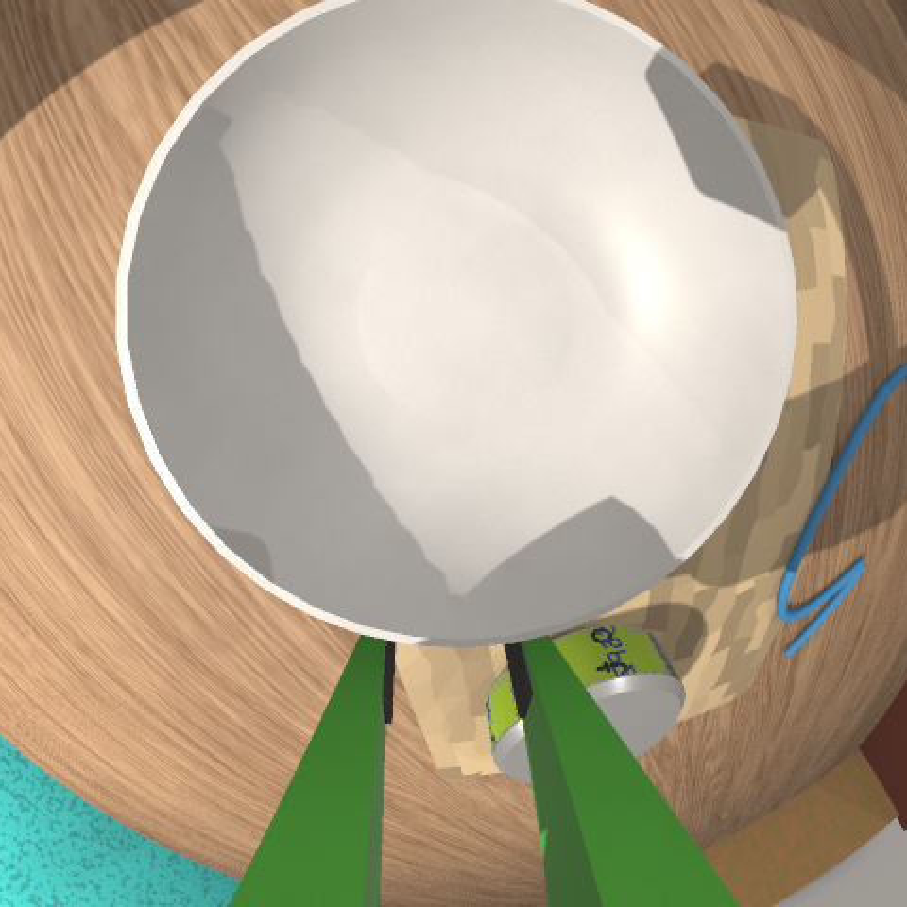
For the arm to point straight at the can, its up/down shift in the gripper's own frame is 2 centimetres down.
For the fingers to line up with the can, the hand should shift 6 centimetres to the right.
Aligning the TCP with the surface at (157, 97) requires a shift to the left.
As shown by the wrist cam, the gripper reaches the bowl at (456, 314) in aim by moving up.
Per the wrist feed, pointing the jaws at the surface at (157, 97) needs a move up.
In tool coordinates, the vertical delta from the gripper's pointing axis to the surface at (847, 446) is 6 centimetres up.
